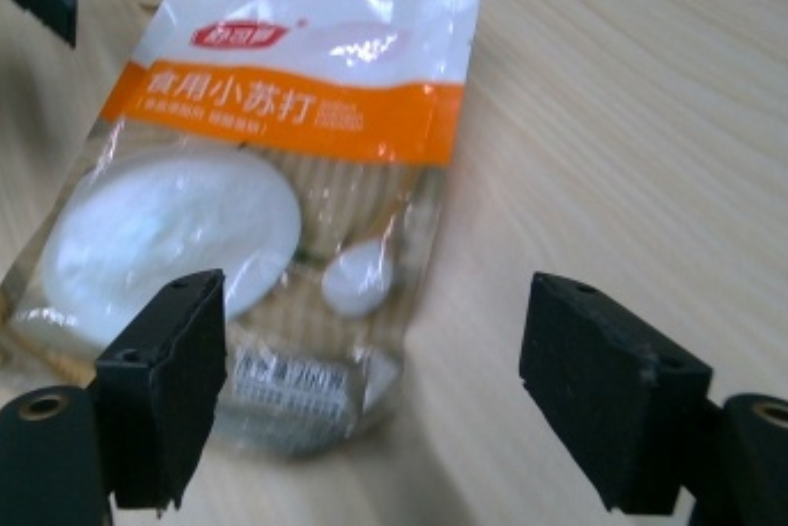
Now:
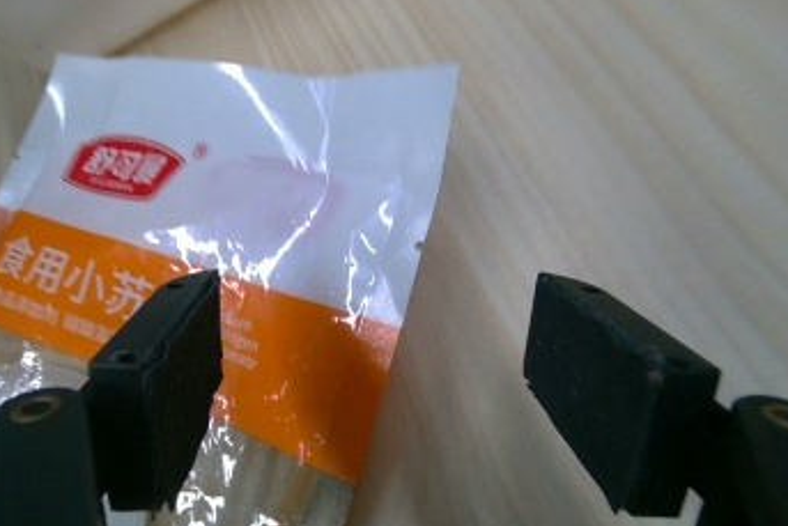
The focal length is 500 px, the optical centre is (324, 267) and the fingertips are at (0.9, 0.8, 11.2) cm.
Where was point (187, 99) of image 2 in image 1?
out of view
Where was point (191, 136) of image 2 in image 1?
[294, 15]
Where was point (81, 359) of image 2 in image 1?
[227, 140]
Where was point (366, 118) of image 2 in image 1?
out of view
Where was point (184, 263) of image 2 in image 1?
[304, 75]
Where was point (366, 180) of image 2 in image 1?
[427, 20]
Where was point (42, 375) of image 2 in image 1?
[191, 153]
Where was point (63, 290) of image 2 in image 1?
[207, 97]
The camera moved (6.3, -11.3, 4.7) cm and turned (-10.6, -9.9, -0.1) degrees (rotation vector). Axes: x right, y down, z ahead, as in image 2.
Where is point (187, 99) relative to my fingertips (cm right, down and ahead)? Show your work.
Same point in image 1: out of view, so can't triangulate
Depth: about 15.7 cm
Right of the camera = (x - centre x) * depth / focal length = (187 - 324) * 15.7 / 500 = -4.3 cm
Down from the camera = (y - centre y) * depth / focal length = (99 - 267) * 15.7 / 500 = -5.3 cm
Offset = (right, down, depth) - fingertips = (-4.3, -5.3, 15.7) - (0.9, 0.8, 11.2) = (-5.2, -6.1, 4.5) cm
Between the fingers? no
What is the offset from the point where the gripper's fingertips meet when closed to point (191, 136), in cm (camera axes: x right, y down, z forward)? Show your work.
Same point in image 1: (294, 15)
Lens distortion: small
With the camera's turn undone = (294, 15) rotated by (10.6, 9.9, 0.1) degrees = (383, -116)
Shift in y = -116 - 136 = -252 px
Pixels from centre = -116 - 267 = -383 px
Depth = (focal length * move down - pixels from centre * move ahead) / shift = (500 * (-11.3) - (-383) * 4.7) / (-252) = (-5650 - (-1800.1)) / (-252) = -3849.9 / (-252) = 15.3 cm
Right of the camera = (x - centre x) * depth / focal length = (191 - 324) * 15.3 / 500 = -4.1 cm
Down from the camera = (y - centre y) * depth / focal length = (136 - 267) * 15.3 / 500 = -4.0 cm
Offset = (right, down, depth) - fingertips = (-4.1, -4.0, 15.3) - (0.9, 0.8, 11.2) = (-5.0, -4.8, 4.1) cm
Between the fingers? no
